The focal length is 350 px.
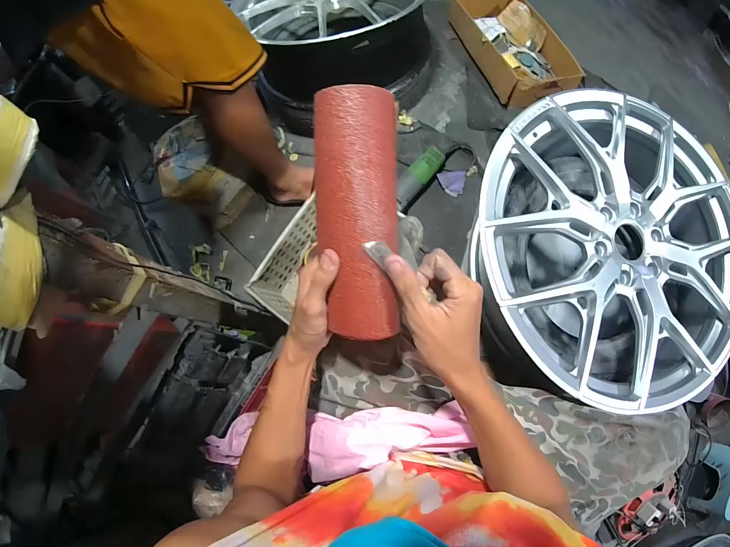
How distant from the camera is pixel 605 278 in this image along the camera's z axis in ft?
1.473

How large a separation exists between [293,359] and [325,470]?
17.1 cm

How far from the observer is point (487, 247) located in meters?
0.479

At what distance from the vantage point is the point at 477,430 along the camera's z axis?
0.319 metres

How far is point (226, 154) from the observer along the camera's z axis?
0.792 metres

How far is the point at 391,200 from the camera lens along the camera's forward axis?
33.4 centimetres

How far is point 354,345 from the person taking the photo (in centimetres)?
42.0

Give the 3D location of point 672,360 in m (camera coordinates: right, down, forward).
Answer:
(0.539, 0.160, 0.411)

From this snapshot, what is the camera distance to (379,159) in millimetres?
314

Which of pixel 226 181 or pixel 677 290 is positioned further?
pixel 226 181

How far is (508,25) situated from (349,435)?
125.8cm

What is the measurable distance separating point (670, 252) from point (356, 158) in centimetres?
58.3

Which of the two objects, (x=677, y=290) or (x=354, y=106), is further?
(x=677, y=290)

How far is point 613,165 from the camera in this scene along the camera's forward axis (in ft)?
1.585

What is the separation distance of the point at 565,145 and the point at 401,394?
2.196 ft

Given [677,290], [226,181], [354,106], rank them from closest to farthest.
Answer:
[354,106]
[677,290]
[226,181]

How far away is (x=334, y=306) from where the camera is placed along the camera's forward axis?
34.5 centimetres

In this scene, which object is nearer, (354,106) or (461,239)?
(354,106)

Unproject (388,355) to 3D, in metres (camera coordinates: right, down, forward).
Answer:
(0.029, 0.103, 0.423)

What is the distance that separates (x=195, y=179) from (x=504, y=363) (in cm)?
86.3

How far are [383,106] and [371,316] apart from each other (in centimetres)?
20.8

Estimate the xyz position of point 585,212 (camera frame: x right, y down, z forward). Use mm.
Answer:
(370, -104, 488)

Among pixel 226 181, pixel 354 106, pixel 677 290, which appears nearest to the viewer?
pixel 354 106
